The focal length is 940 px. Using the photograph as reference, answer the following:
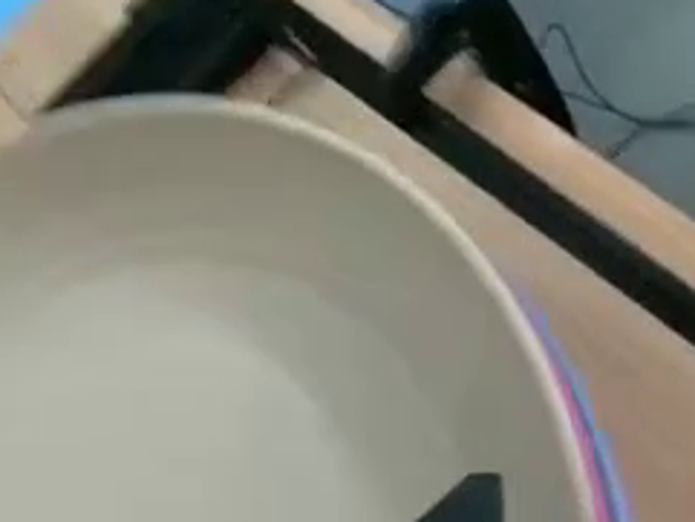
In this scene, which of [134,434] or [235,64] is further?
[235,64]

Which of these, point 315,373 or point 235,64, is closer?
point 315,373

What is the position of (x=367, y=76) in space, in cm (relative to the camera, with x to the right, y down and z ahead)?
(1.2, -8.5, 44.9)

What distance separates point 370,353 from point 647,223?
0.210m

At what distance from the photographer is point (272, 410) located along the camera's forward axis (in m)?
0.181

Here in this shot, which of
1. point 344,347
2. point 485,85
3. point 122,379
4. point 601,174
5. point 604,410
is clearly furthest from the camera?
point 485,85

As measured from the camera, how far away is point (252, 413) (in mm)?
182

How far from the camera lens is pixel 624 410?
1.065ft

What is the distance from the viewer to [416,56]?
0.412 meters

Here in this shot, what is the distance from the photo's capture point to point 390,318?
6.71 inches

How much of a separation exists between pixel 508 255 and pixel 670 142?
1015mm

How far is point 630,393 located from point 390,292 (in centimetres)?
18.6

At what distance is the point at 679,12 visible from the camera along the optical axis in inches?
55.03

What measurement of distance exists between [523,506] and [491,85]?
0.993 ft

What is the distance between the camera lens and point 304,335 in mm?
182

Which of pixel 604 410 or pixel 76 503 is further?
pixel 604 410

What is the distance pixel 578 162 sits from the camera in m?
0.378

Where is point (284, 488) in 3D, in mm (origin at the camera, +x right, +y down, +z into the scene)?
(-11, 42, 174)

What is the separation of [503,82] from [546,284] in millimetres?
120

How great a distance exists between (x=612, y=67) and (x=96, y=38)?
3.297 feet

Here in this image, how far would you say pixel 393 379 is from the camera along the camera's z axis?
0.554 feet

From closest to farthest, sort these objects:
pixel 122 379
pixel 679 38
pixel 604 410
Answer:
pixel 122 379, pixel 604 410, pixel 679 38

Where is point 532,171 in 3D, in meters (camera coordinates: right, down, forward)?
(0.075, -0.036, 0.377)
